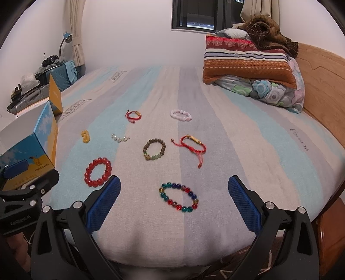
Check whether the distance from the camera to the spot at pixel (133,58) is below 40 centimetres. No
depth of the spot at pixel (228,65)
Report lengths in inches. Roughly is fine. The spot at pixel (228,65) sits about 28 inches away.
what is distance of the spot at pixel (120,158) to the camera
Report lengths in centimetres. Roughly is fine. It's roughly 28 centimetres from the lens.
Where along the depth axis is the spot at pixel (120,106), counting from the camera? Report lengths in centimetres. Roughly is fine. About 51 centimetres from the camera.
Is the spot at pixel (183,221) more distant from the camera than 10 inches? No
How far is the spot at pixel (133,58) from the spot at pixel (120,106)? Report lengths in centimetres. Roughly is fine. It comes to 90 centimetres.
